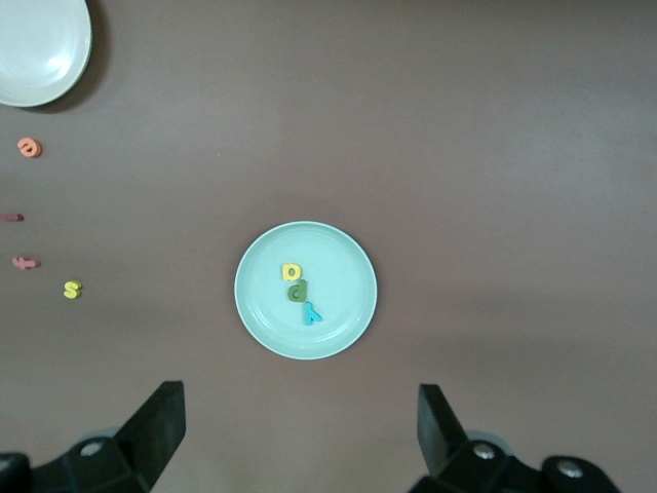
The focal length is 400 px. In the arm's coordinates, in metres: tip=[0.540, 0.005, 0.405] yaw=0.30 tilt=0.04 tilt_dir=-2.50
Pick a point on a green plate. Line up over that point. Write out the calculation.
Green plate: at (344, 269)
Spot straight below the gripper: (331, 253)
Error right in the picture ~ 0.018 m
Error up in the picture ~ -0.023 m
Picture right, in the arm's axes = (cos(yaw), sin(yaw)) = (cos(0.30), sin(0.30)) = (0.955, 0.296)
Picture up, in the arm's axes = (-sin(yaw), cos(yaw)) = (-0.296, 0.955)
Move = error right * picture right + error up * picture up = 0.018 * (0.955, 0.296) + (-0.023) * (-0.296, 0.955) = (0.024, -0.017) m
Target = tip + move = (0.540, 0.005) + (0.024, -0.017) = (0.564, -0.012) m
Distance to move = sqrt(0.024**2 + (-0.017)**2) = 0.029 m
Lined up already (within 0.02 m)? 0.029 >= 0.02, so no
